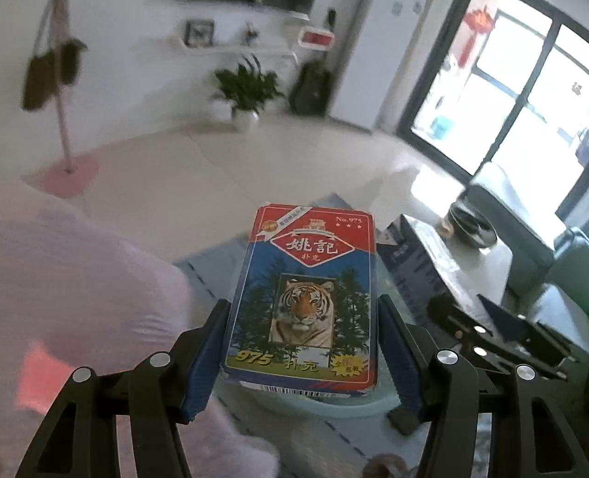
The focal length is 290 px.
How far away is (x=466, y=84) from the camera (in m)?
2.866

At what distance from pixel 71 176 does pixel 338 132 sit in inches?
81.39

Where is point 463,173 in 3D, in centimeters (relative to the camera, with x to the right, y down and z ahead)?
(171.2, -65.5, 246.7)

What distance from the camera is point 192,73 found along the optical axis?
1.501m

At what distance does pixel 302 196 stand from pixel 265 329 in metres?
1.482

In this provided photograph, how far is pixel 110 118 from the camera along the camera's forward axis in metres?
1.319

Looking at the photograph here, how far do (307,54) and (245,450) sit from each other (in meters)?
2.484

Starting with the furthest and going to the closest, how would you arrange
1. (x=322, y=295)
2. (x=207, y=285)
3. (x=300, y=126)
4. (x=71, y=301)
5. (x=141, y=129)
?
(x=300, y=126) > (x=141, y=129) > (x=207, y=285) > (x=71, y=301) > (x=322, y=295)

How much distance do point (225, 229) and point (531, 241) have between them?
1.670 meters

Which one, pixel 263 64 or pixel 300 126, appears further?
pixel 300 126

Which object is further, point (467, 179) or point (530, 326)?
point (467, 179)

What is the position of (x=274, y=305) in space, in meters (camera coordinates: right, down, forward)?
(-0.008, 0.026, 0.108)

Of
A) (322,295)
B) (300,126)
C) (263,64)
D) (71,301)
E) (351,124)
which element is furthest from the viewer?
(351,124)

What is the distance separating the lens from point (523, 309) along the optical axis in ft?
4.005

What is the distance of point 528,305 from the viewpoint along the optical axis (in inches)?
46.85

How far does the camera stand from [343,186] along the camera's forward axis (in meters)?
1.754

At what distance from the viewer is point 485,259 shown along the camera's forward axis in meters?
0.954

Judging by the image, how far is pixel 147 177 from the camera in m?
1.329

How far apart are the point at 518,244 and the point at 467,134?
2.122m

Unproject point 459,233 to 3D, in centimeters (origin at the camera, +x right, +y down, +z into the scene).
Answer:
(62.3, -1.8, 94.9)

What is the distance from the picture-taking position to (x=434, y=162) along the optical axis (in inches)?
102.25

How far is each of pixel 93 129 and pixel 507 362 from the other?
1876 millimetres

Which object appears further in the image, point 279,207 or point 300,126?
point 300,126
